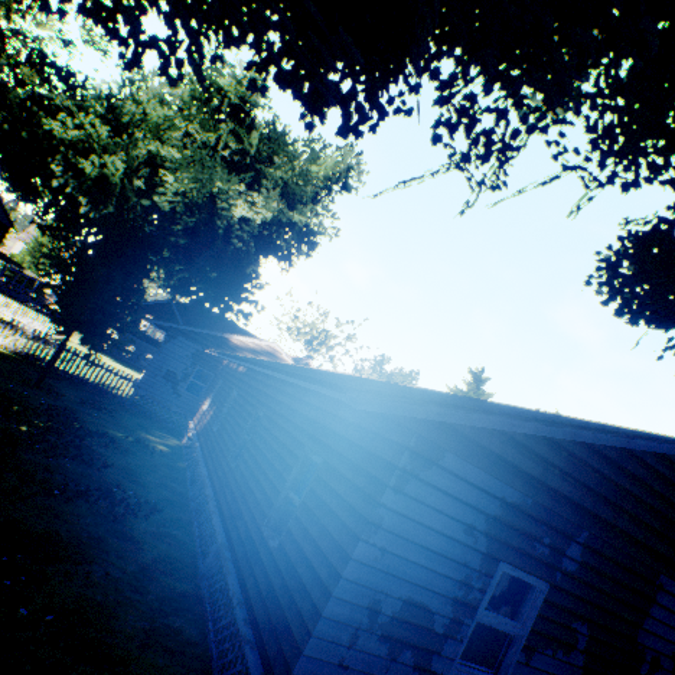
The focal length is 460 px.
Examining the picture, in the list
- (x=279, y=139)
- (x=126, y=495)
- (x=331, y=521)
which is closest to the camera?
(x=331, y=521)

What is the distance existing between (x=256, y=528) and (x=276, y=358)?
19216mm

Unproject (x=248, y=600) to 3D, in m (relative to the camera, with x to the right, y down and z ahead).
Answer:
(-1.33, 4.01, 6.79)

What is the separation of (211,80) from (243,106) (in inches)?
214

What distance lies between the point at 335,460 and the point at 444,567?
86.0 inches

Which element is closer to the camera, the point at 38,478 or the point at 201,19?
the point at 201,19

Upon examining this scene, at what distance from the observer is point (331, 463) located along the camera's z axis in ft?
22.6

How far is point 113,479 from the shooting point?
12.9 m

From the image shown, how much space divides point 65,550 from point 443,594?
665 cm

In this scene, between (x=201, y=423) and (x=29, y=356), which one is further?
(x=29, y=356)

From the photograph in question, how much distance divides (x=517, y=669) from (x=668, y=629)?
328 cm

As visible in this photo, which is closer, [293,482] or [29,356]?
[293,482]

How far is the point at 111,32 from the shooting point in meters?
6.17

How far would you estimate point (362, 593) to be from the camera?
5127mm

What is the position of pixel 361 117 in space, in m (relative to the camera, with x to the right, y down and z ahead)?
(0.41, -3.40, 7.59)

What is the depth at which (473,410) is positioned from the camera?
492cm

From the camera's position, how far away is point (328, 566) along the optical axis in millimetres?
5410

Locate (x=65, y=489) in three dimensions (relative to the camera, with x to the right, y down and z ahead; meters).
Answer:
(-6.13, 3.51, 10.75)

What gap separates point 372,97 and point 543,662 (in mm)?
9200

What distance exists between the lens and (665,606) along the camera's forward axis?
6.91 meters

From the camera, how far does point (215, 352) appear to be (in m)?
17.2

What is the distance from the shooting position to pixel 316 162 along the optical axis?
45147 mm

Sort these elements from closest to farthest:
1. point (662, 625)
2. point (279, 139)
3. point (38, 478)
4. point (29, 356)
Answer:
point (662, 625) → point (38, 478) → point (29, 356) → point (279, 139)
